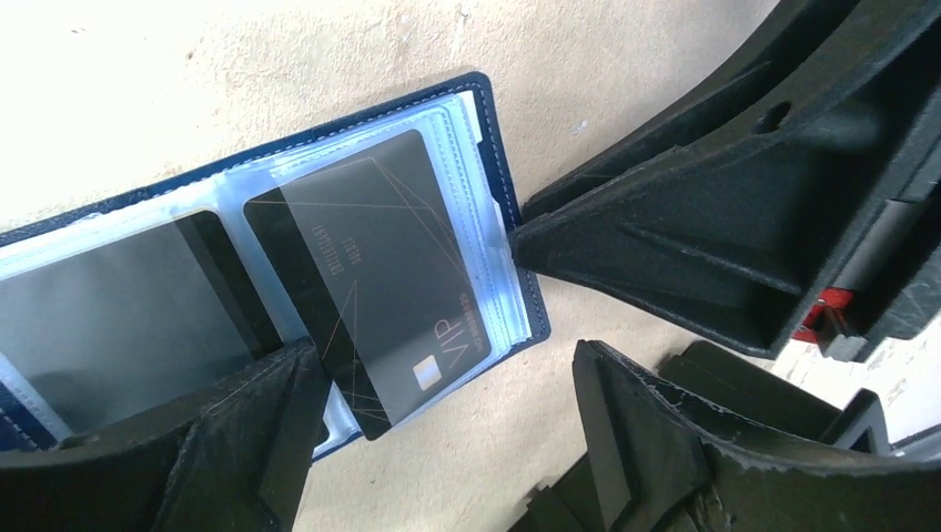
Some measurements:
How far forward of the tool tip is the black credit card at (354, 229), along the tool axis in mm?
16 millimeters
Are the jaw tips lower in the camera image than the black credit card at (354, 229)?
yes
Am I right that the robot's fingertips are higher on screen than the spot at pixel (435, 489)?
yes
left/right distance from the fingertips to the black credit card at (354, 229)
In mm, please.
27 millimeters left
